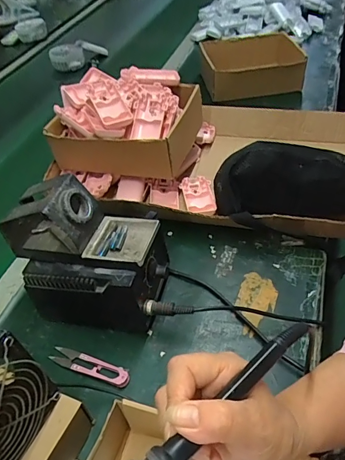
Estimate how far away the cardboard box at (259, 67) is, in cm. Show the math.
Edges: (201, 73), (306, 61)
Actual span ≈ 25.1 cm
Span in the image = √((306 - 201)² + (73 - 61)²) = 106 px
Focal length ≈ 380 px
Distance = focal length × actual span / span in the image = 380 × 25.1 / 106 = 90.0 cm
